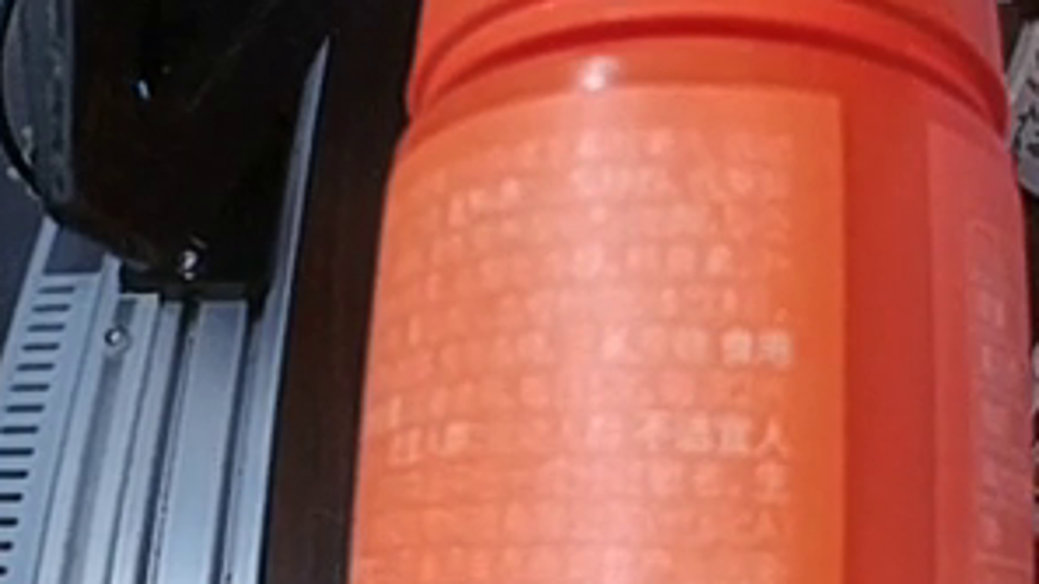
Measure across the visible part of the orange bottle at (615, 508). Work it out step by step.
Real size ≈ 4.5 cm
Edge pixels: (358, 508), (1030, 508)
Size in pixels = 1030 - 358 = 672 px
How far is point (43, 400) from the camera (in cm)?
45.2
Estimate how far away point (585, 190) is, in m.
0.073
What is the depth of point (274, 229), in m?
0.523
